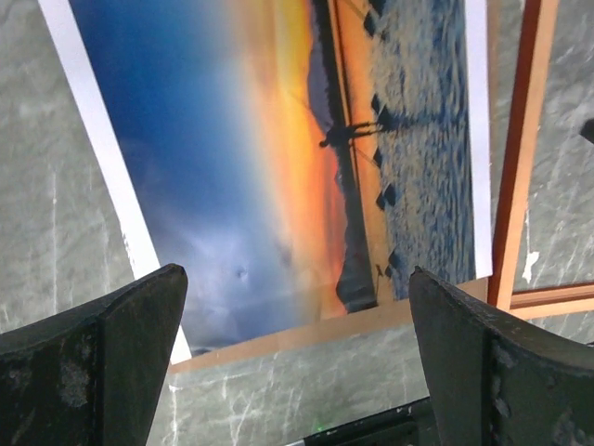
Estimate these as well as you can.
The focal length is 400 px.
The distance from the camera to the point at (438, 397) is 11.3 centimetres.
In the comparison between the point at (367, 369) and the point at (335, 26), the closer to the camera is the point at (335, 26).
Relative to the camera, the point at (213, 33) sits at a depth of 27.3 centimetres.
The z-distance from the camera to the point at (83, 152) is 29.0 centimetres.
